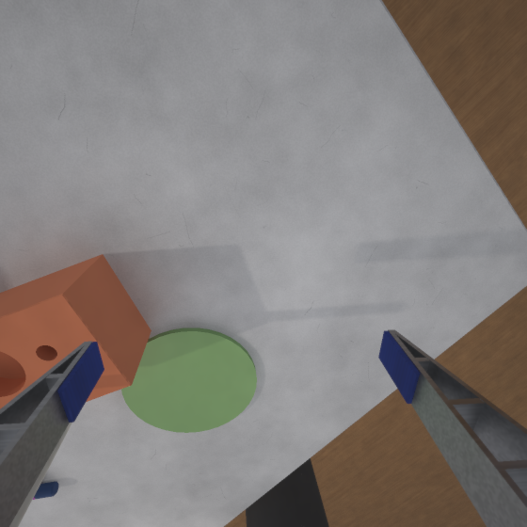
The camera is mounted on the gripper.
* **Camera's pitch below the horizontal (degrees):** 66
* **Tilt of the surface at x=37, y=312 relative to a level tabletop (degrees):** 0
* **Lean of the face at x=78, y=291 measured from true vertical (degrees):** 0
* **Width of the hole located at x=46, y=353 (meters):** 0.009
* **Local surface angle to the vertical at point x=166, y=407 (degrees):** 90
